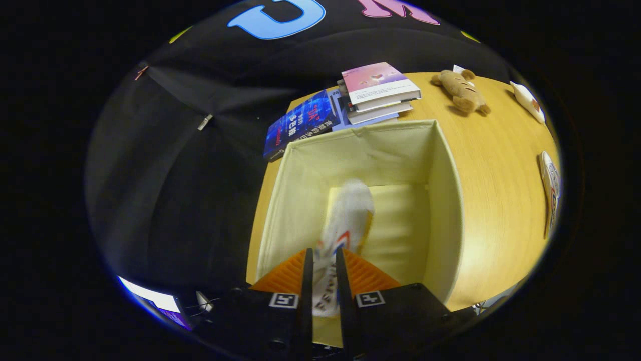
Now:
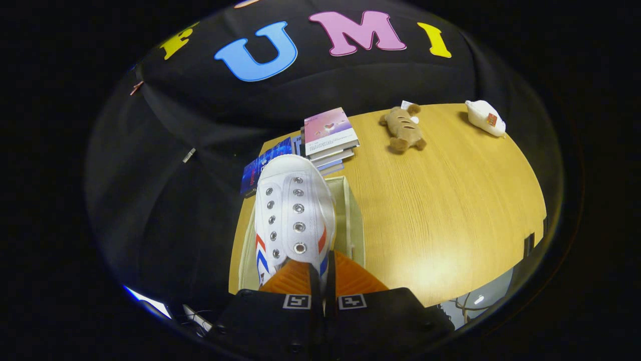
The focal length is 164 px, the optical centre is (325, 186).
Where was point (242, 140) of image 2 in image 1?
[266, 101]
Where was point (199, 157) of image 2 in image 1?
[216, 123]
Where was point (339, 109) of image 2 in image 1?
[384, 63]
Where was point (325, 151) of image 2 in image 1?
[377, 100]
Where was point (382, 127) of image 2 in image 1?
[436, 87]
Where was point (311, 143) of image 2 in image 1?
[358, 92]
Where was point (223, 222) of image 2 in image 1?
[245, 194]
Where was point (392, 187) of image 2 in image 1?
[462, 155]
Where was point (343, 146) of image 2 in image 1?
[400, 96]
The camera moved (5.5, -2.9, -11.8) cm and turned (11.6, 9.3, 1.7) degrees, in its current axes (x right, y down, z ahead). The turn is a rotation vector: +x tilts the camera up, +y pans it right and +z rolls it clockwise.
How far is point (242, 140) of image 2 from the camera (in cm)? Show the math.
Match in image 1: (266, 101)
Lens distortion: too large to triangulate
Depth ≈ 81.1 cm
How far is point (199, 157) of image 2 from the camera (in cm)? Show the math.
Match in image 1: (216, 123)
Lens distortion: too large to triangulate
Depth ≈ 73.7 cm
